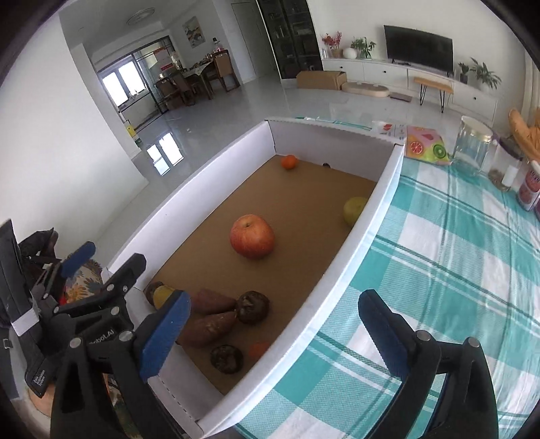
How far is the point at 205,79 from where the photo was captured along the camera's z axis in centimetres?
306.4

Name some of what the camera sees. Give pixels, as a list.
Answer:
- checked tabletop (455,269)

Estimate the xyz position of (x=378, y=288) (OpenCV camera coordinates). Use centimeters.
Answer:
(14.8, 7.8, 25.7)

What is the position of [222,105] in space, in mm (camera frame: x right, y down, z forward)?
(-790, -1967, 2731)

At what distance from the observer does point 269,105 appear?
219.5cm

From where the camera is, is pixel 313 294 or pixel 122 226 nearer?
pixel 313 294

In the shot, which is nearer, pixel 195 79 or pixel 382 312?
pixel 382 312

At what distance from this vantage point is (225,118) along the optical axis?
229.9cm

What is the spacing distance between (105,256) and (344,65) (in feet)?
11.178

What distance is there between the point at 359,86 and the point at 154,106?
4.540 metres

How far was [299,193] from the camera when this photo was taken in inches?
15.42

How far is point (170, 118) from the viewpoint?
3.307 meters

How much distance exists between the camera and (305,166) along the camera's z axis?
1.433 feet

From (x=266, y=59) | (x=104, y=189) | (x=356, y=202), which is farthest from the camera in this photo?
(x=266, y=59)

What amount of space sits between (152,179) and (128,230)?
0.654 metres

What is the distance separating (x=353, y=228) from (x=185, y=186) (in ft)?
0.946

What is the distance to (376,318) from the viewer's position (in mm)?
85

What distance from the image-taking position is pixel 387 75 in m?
1.691
